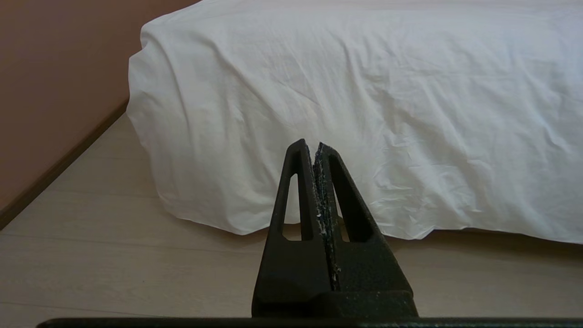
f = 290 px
- Next, the distance between the spot at column 97, row 30 and the spot at column 73, row 181. Use m.
- about 0.675 m
- Estimate how far the spot at column 184, row 272 lies from the spot at column 146, row 132 in the physical scene. Use m.
- about 0.394 m
- Check which of the spot at column 253, row 269 and the spot at column 226, row 191 is farther from the camera.
- the spot at column 253, row 269
- Is the spot at column 73, row 181 nearer than 3 m to the camera or not?
- yes
